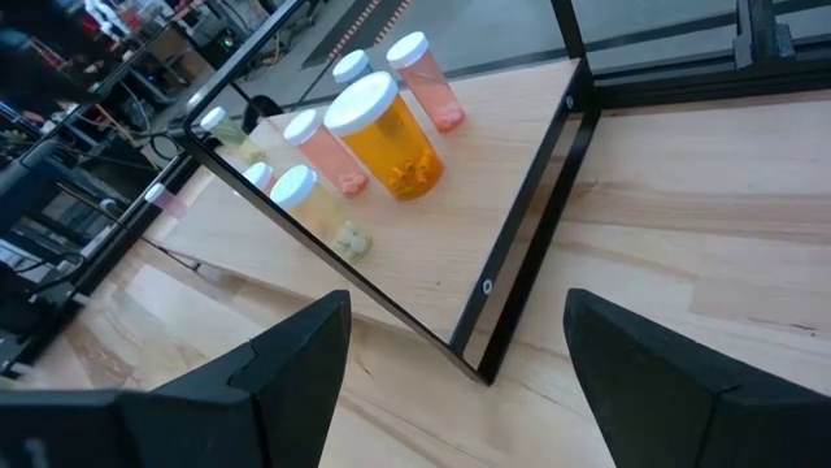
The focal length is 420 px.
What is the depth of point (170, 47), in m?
2.53
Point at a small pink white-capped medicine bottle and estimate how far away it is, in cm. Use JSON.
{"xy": [160, 196], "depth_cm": 49.6}
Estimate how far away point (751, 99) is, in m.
0.23
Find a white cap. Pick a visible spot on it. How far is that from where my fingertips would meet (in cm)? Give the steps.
Where the fingertips would meet: pixel (453, 307), depth ≈ 10.9 cm
White cap: pixel (365, 99), depth ≈ 22.2 cm
Forward = object depth - fingertip depth = 22.2 - 10.9 = 11.3 cm
Right of the fingertips ≈ -3.5 cm
Down from the fingertips ≈ -9.0 cm
Straight-line distance = √(forward² + right² + down²) = √(11.3² + (-3.5)² + (-9.0)²) = 14.9 cm
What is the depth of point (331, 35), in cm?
240.7
